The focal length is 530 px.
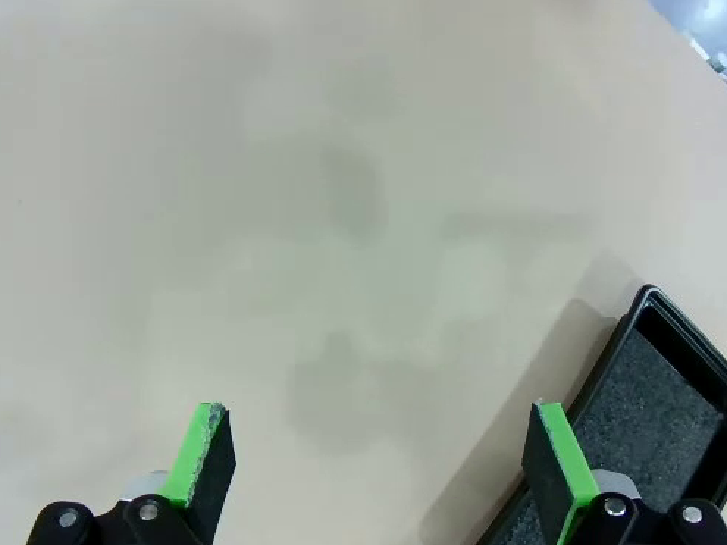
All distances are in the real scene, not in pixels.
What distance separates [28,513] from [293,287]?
0.610 ft

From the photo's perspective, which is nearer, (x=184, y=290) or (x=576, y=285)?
(x=184, y=290)

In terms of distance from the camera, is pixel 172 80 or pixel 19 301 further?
pixel 172 80

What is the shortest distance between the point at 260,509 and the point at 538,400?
0.152 m

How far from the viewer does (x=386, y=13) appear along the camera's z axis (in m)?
0.275

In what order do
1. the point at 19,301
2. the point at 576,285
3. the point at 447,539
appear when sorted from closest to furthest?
the point at 19,301 → the point at 447,539 → the point at 576,285

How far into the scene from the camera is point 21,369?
22.3 centimetres

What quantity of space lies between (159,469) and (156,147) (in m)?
0.158

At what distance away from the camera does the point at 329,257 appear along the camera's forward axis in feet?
0.834

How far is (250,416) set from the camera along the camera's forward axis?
24.0 cm

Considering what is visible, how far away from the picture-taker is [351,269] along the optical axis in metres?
0.255

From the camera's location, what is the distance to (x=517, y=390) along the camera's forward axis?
0.262m

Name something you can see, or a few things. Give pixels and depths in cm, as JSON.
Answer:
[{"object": "table", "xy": [338, 115], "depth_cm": 26.3}]

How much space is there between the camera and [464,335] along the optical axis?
0.855 ft

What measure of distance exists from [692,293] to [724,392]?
67mm

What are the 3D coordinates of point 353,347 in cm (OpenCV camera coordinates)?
(-0.5, 3.6, 25.1)

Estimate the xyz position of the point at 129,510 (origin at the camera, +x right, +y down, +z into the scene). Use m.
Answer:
(-0.044, 0.045, 0.086)

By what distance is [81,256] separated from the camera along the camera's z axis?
0.234 metres
